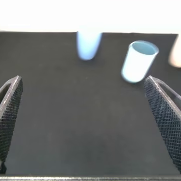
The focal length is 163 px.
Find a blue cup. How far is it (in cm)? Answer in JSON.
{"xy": [88, 45], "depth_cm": 50.1}
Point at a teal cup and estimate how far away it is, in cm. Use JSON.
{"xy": [137, 60], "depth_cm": 41.5}
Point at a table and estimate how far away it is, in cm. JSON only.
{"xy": [61, 110], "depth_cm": 39.4}
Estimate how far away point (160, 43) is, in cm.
65.4
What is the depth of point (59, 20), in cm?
66.8
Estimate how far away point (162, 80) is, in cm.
48.8
